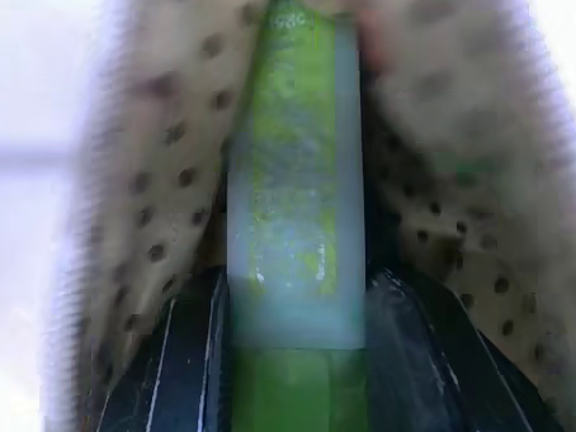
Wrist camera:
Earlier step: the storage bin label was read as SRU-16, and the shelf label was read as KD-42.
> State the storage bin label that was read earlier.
The storage bin label was read as SRU-16.
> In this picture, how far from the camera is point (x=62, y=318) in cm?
6.3 centimeters
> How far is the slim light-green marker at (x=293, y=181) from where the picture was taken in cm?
8.2 centimeters
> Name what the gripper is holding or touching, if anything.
A green marker-like object
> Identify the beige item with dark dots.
It is dotted fabric that looks like the lining of an open pouch or case.
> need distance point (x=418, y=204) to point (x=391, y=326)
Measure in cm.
2.8 centimeters
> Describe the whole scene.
A blurry close-up shows dark gripper fingers on either side of a green, marker-like object with a worn label. Around it is beige fabric with dark dots, which looks like the inside of an open pouch. The background beyond the fabric is bright white.
